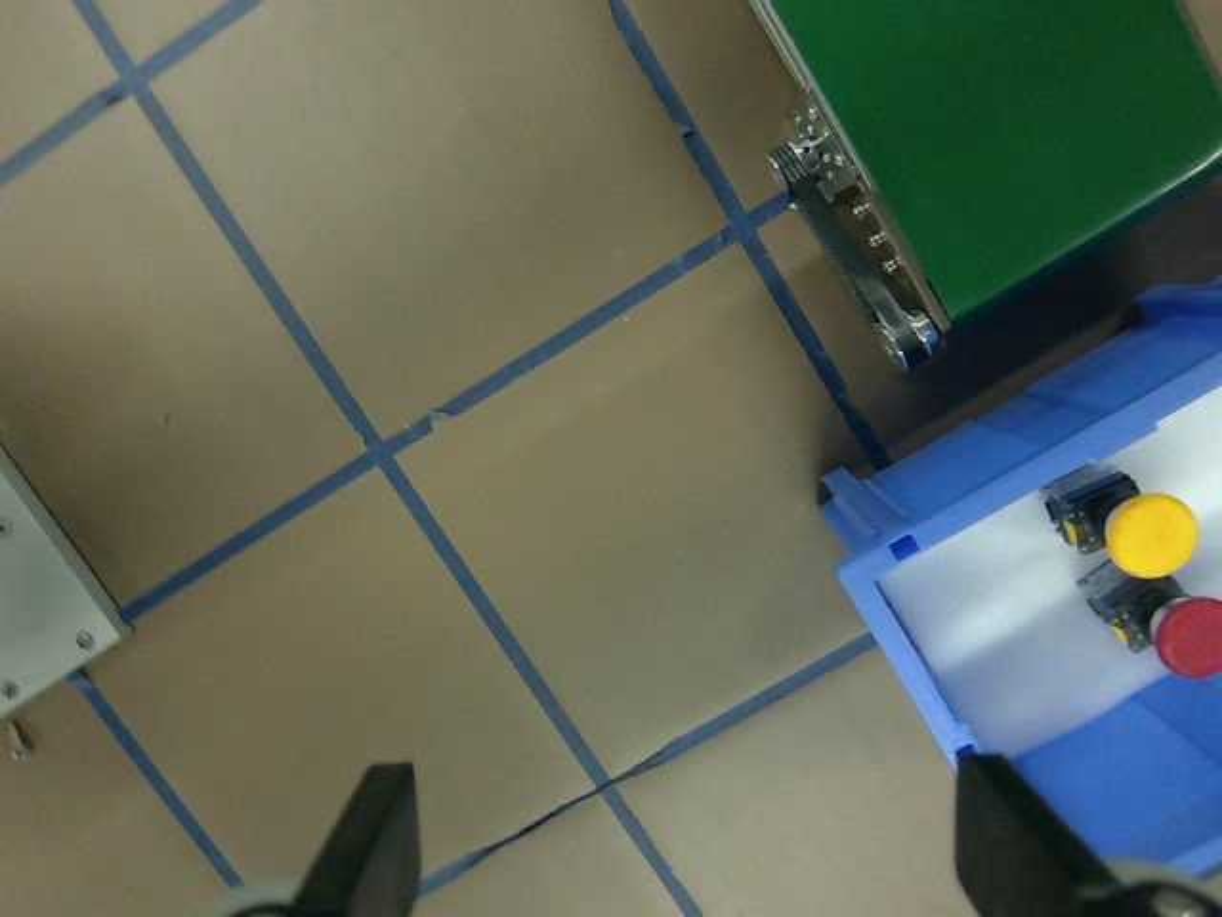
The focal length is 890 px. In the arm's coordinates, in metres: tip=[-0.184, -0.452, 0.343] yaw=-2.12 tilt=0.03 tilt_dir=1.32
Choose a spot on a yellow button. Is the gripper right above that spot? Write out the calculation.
Yellow button: at (1152, 533)
Spot straight below the gripper: (654, 487)
Gap right in the picture ≈ 0.216 m
Gap up in the picture ≈ -0.006 m
Picture right, in the arm's axes = (cos(yaw), sin(yaw)) = (cos(-2.12), sin(-2.12)) = (-0.522, -0.853)
Picture up, in the arm's axes = (-sin(yaw), cos(yaw)) = (0.853, -0.522)
Move = gap right · picture right + gap up · picture up = 0.216 · (-0.522, -0.853) + (-0.006) · (0.853, -0.522) = (-0.118, -0.181) m
Target = tip + move = (-0.184, -0.452) + (-0.118, -0.181) = (-0.302, -0.633) m
Length of the move = √((-0.118)² + (-0.181)²) = 0.216 m
Lined up (within 0.02 m)? 0.216 ≥ 0.02, so no
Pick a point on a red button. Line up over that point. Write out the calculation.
Red button: at (1188, 635)
Spot straight below the gripper: (654, 487)
Gap right in the picture ≈ 0.235 m
Gap up in the picture ≈ -0.053 m
Picture right, in the arm's axes = (cos(yaw), sin(yaw)) = (cos(-2.12), sin(-2.12)) = (-0.522, -0.853)
Picture up, in the arm's axes = (-sin(yaw), cos(yaw)) = (0.853, -0.522)
Move = gap right · picture right + gap up · picture up = 0.235 · (-0.522, -0.853) + (-0.053) · (0.853, -0.522) = (-0.168, -0.173) m
Target = tip + move = (-0.184, -0.452) + (-0.168, -0.173) = (-0.352, -0.625) m
Length of the move = √((-0.168)² + (-0.173)²) = 0.241 m
Lined up to begin with (within 0.02 m)? 0.241 ≥ 0.02, so no
